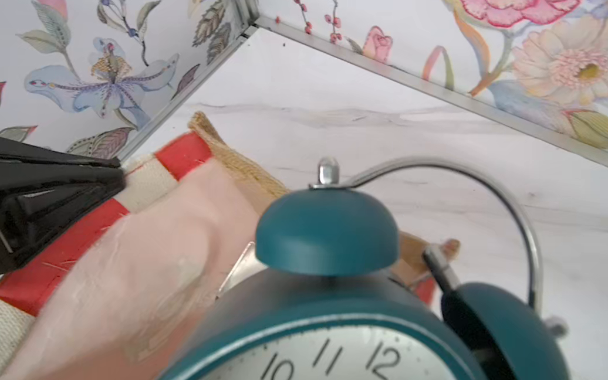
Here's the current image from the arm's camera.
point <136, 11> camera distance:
61.2 cm.
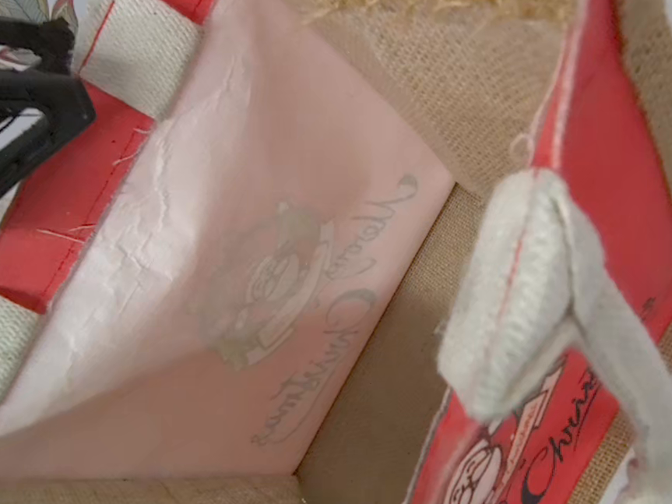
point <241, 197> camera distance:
25.7 cm.
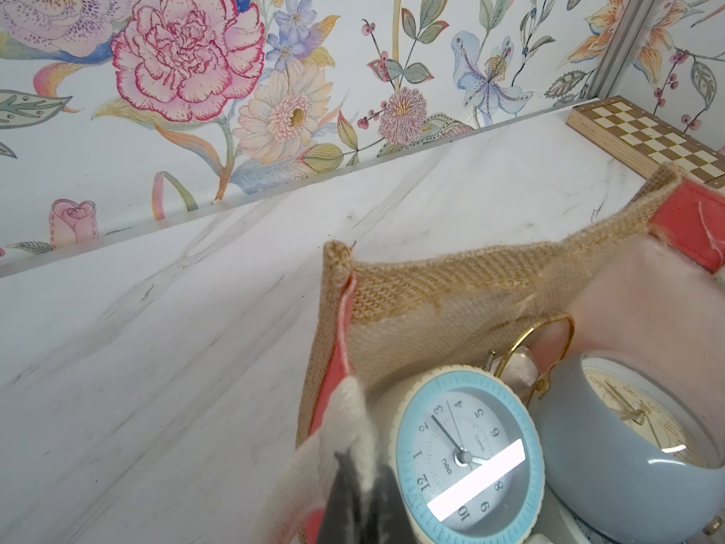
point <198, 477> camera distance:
31.4 cm.
